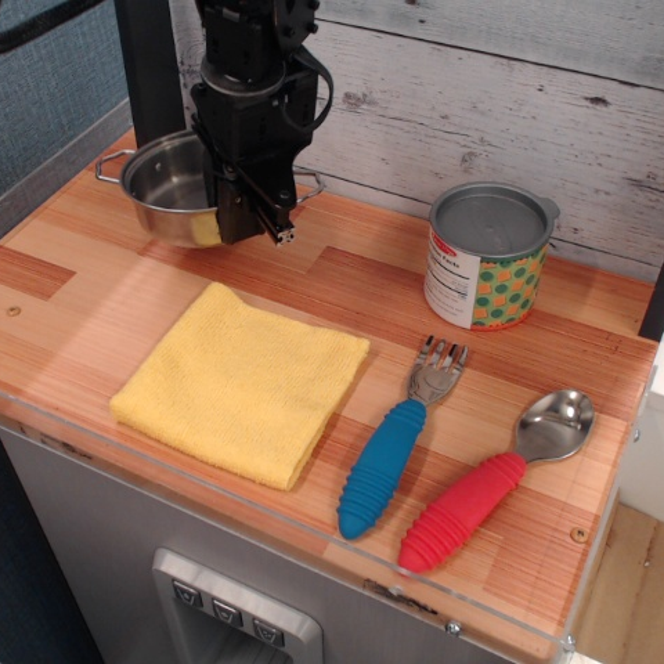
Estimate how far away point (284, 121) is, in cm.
41.9
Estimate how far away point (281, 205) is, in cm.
41.0
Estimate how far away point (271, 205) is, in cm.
43.3
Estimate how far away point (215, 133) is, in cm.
43.3
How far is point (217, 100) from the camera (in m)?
0.412
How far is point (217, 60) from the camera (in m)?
0.388
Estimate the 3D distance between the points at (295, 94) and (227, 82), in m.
0.037
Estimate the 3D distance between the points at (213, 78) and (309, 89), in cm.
4.9
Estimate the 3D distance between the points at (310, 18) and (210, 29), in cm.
4.8
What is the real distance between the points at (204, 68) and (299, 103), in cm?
5.0
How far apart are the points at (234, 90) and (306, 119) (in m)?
0.052
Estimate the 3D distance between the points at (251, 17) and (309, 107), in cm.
6.7
